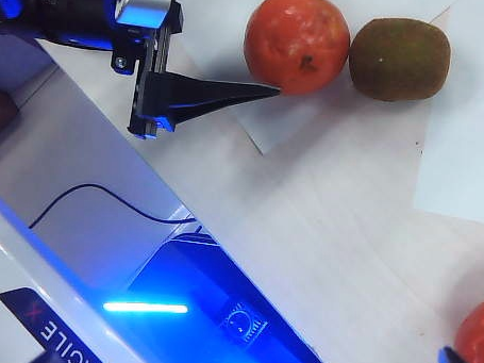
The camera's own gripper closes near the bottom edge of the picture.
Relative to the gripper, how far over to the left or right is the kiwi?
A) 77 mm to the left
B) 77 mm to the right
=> B
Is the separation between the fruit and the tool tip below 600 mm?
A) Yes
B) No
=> A
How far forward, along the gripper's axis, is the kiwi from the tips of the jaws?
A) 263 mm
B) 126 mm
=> A
